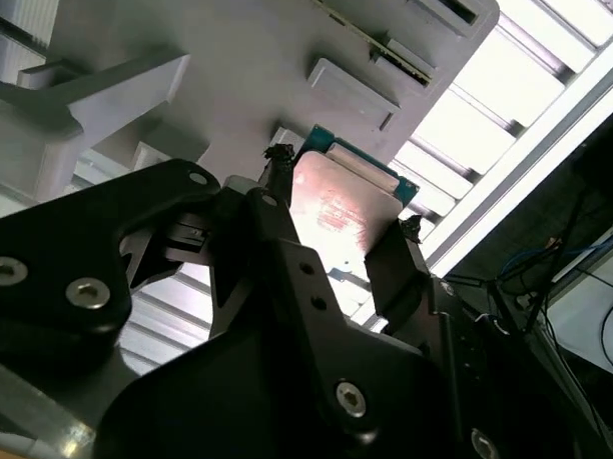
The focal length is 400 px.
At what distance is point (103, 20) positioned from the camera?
0.232 meters

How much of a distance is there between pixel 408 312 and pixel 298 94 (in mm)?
170

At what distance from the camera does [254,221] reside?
100 mm

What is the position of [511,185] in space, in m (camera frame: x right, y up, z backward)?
(0.143, 0.031, -0.276)

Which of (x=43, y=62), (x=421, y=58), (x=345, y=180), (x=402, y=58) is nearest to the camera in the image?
(x=345, y=180)

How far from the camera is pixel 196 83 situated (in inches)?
9.73

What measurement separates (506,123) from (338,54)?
118 millimetres

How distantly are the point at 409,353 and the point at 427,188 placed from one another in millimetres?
215

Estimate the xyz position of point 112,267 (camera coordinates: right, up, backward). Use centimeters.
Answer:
(-3.5, -0.7, -7.1)

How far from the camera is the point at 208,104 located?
25.3cm

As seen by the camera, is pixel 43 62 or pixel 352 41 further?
pixel 43 62

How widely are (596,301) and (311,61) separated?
52.82 inches

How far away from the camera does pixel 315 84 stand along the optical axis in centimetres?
23.2

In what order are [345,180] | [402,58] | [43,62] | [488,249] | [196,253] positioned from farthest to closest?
[488,249] → [43,62] → [402,58] → [345,180] → [196,253]

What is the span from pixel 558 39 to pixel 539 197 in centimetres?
109.6

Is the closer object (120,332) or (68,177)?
(120,332)

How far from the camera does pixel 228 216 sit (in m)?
0.108

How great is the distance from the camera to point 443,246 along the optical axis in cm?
30.6

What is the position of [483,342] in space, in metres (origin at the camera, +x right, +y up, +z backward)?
(0.047, -0.030, -0.105)

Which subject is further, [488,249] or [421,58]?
[488,249]

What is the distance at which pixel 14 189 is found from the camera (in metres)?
0.132

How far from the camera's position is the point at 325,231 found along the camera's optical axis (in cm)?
14.8

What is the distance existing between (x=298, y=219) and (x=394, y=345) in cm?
7.1
